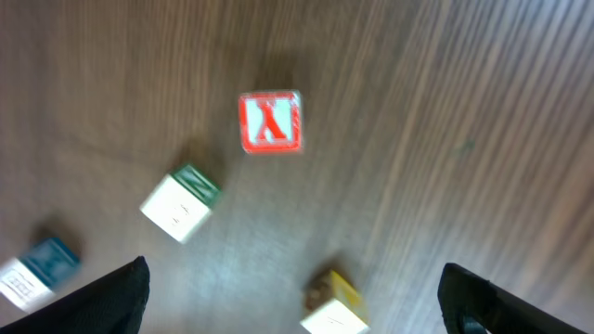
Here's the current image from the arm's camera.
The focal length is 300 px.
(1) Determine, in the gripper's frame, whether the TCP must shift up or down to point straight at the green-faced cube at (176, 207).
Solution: down
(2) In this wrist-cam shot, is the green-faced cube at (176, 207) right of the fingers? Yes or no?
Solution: no
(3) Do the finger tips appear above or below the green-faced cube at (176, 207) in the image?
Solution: below
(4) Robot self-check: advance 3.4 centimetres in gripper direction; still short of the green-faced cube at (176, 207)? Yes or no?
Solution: yes
